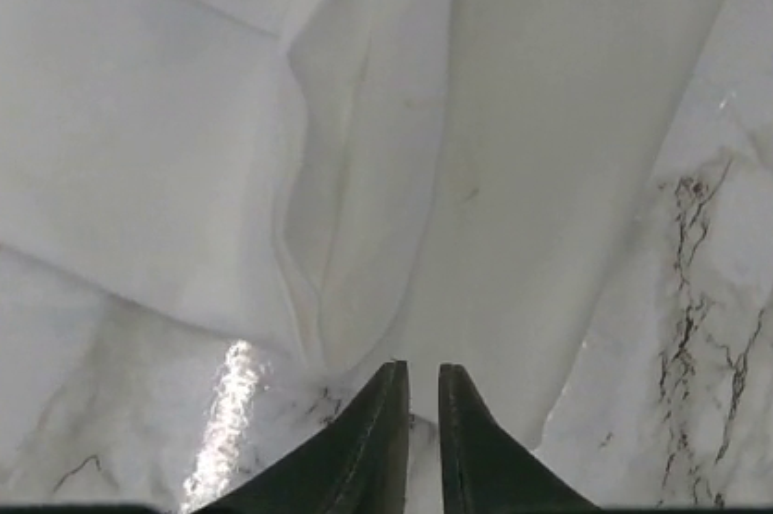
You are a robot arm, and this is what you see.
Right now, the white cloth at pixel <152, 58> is 11.7 cm from the gripper tips.
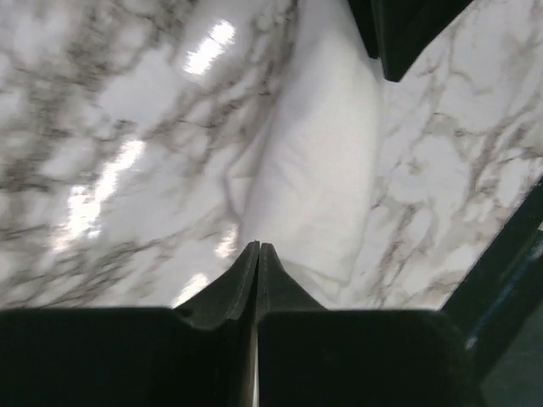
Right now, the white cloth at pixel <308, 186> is 9.2 cm from the gripper tips.
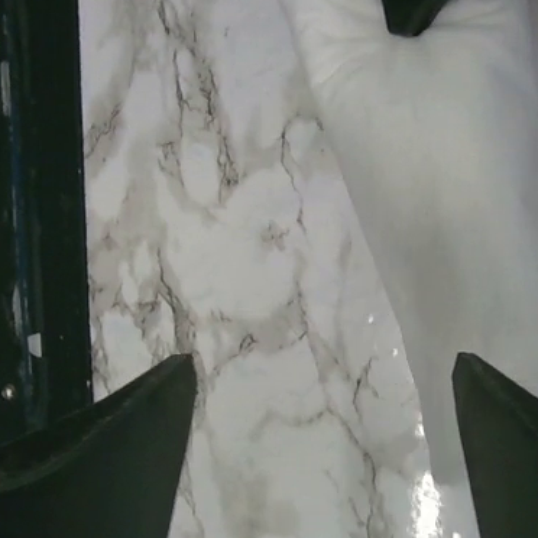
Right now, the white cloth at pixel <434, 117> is 10.7 cm from the gripper tips.
